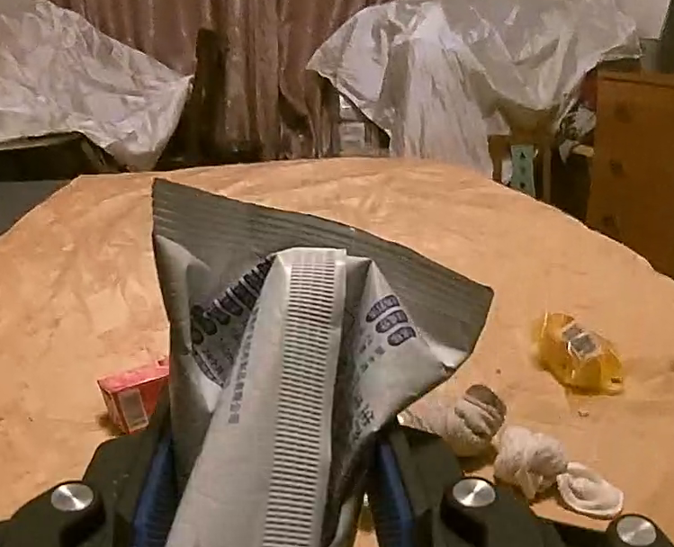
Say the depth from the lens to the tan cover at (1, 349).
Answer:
51.3 centimeters
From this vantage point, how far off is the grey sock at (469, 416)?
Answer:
37.4 centimeters
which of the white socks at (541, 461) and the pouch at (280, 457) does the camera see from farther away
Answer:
The white socks
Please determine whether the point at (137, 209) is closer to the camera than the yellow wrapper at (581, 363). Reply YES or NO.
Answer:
NO
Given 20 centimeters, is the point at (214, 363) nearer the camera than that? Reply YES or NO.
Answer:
YES
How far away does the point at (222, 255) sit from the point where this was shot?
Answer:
11.6 centimeters
